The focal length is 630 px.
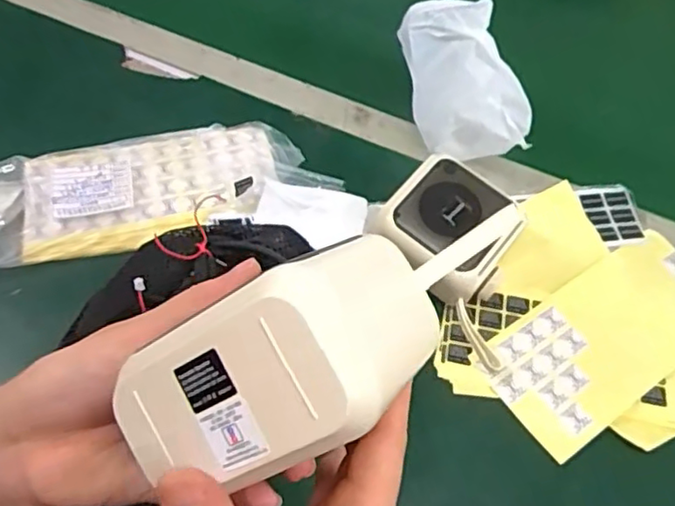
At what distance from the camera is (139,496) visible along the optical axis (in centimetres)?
24.0

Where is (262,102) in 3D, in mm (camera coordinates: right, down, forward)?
(-71, -143, 597)

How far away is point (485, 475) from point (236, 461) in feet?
0.96

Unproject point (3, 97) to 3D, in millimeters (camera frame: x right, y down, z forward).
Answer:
(-321, -150, 603)

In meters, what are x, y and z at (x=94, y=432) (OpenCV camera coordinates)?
(-0.090, 0.067, 0.234)

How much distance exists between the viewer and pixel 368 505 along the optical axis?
21.1 cm

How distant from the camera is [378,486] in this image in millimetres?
216

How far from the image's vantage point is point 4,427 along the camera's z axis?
0.23 meters

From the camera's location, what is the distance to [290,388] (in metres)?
0.17

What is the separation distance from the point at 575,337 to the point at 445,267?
0.27m

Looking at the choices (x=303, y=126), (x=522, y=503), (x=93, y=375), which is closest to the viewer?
(x=93, y=375)

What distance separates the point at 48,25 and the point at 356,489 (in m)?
0.63

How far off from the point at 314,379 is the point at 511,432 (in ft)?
1.03

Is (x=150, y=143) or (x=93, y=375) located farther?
(x=150, y=143)

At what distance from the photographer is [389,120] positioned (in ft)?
1.98

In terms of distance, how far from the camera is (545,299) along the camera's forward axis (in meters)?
0.49

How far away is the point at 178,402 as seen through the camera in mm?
190

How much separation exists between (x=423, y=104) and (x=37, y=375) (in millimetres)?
399

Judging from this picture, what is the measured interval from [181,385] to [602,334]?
1.251ft

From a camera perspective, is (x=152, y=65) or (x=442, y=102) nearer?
(x=442, y=102)

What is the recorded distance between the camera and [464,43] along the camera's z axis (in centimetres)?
49.3

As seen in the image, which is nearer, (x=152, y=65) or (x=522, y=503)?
(x=522, y=503)

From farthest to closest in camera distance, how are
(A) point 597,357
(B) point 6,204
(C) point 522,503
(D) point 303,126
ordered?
(D) point 303,126, (B) point 6,204, (A) point 597,357, (C) point 522,503
